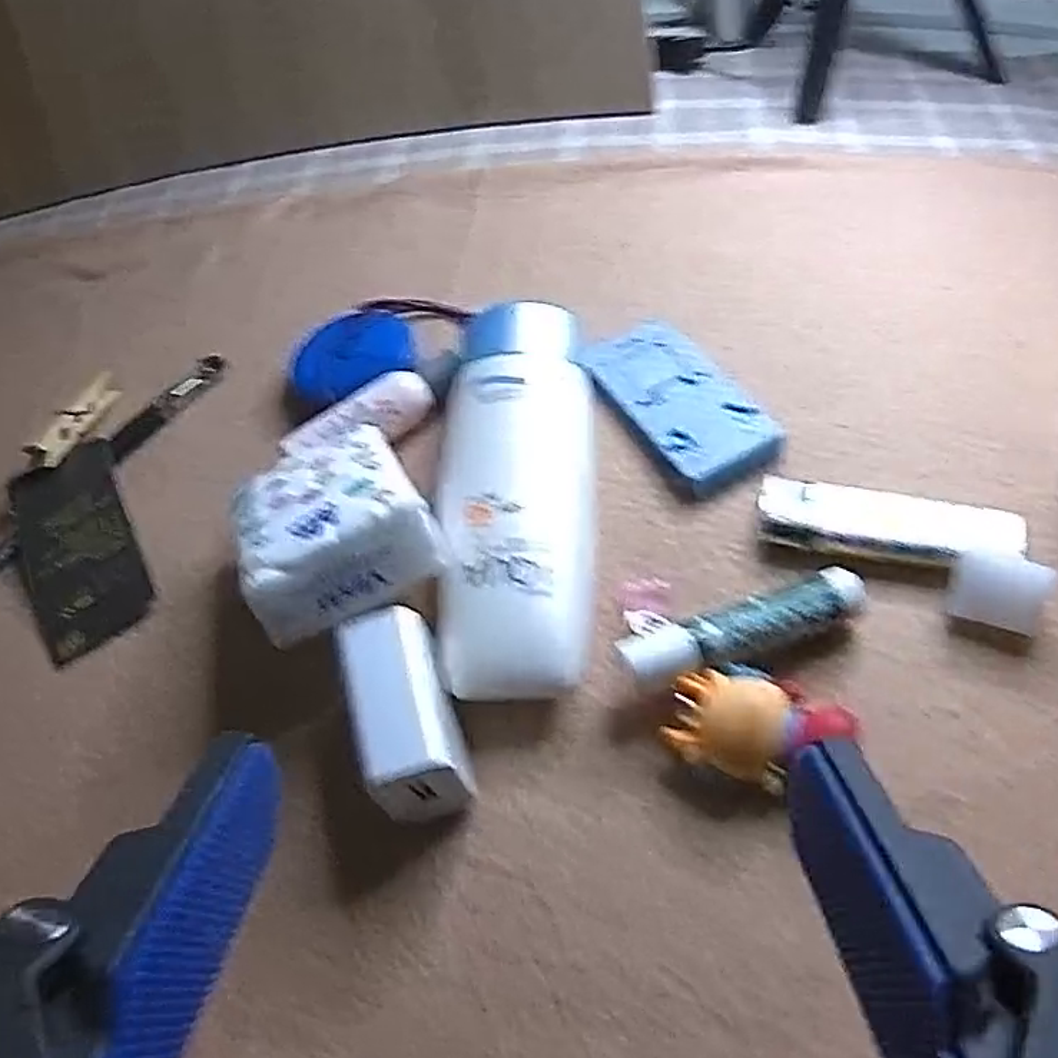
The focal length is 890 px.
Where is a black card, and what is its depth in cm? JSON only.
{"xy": [83, 571], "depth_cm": 29.8}
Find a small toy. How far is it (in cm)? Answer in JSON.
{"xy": [743, 720], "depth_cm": 21.5}
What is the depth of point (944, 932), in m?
0.07
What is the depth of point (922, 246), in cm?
33.5
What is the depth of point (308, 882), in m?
0.22
